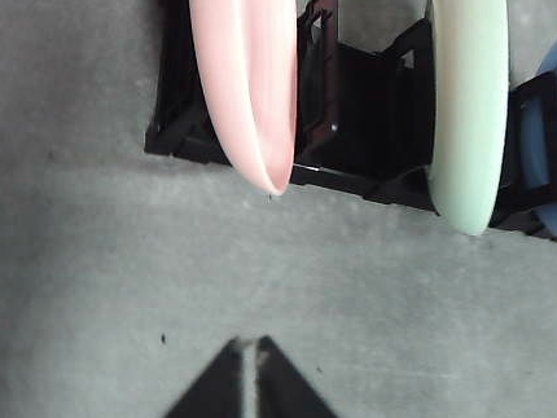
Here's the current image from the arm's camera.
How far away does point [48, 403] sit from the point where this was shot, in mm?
303 mm
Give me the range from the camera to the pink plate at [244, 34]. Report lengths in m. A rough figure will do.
0.25 m
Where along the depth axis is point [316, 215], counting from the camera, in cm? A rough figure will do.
42 cm
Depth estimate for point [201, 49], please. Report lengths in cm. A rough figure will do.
25 cm
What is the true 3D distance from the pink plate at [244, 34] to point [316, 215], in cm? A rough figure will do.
19 cm
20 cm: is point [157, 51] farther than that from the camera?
Yes
